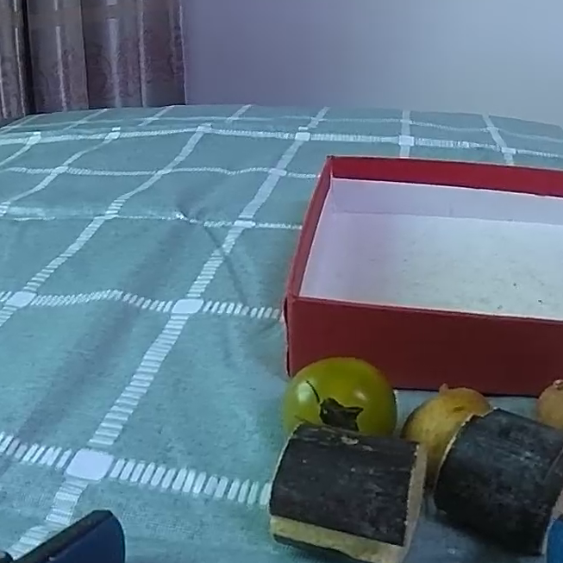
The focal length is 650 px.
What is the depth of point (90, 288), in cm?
28.7
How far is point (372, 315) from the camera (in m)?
0.206
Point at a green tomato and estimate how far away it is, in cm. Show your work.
Pixel: (347, 394)
Edge pixels: (284, 394), (395, 397)
Size in pixels = √((395 − 284)² + (397 − 394)²) = 111 px
True size ≈ 3.2 cm
Distance from the camera = focal length × true size / size in pixels = 650 × 3.2 / 111 = 18.7 cm
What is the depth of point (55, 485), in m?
0.177
